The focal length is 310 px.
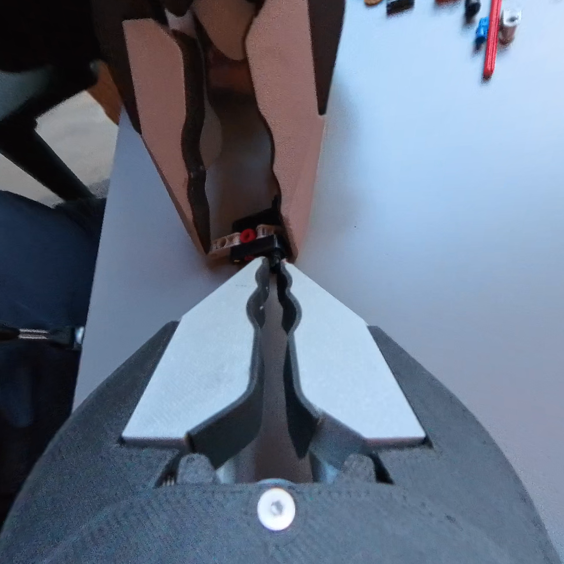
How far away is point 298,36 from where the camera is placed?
11.9 cm

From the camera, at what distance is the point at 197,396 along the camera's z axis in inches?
2.81

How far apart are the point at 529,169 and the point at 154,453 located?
7.09 inches

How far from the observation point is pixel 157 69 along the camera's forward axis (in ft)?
0.434

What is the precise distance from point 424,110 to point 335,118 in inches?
1.87

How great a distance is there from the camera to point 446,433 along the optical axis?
65mm

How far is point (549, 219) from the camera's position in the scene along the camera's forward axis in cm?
13.5

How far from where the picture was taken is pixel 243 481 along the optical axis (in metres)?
0.138

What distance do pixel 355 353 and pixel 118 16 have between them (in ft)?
0.513

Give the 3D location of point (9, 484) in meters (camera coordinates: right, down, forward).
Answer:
(-0.205, 0.153, 0.225)

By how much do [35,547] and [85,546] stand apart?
0.034ft

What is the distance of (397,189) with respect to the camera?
6.36 inches

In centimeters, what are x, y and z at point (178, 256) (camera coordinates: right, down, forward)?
(-6.4, -1.5, 19.2)

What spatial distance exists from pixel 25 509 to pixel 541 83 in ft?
0.779

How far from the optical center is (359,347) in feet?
0.285

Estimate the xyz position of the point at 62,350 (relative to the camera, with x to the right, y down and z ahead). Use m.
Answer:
(-0.175, 0.056, 0.244)

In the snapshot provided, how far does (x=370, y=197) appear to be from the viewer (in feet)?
0.541
